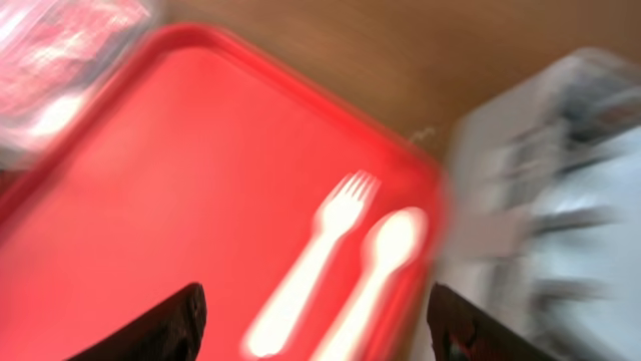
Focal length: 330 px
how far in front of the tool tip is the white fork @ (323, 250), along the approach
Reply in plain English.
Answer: In the pointing direction, the distance still to close between the jaws and the white fork @ (323, 250) is 0.150 meters.
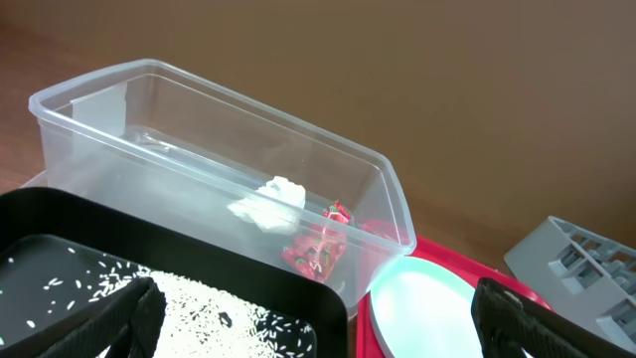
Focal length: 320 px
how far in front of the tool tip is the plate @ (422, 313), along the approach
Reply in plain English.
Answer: In the pointing direction, the distance still to close between the jaws and the plate @ (422, 313) is 0.183 meters.
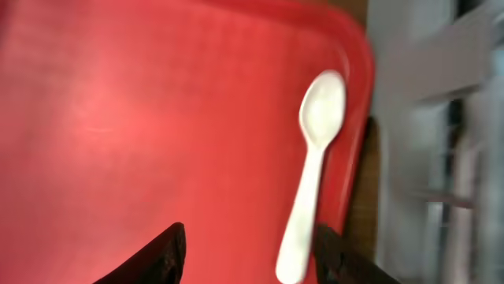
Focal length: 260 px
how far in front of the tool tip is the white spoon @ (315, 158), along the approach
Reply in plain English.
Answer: In the pointing direction, the distance still to close between the jaws and the white spoon @ (315, 158) is 0.096 meters.
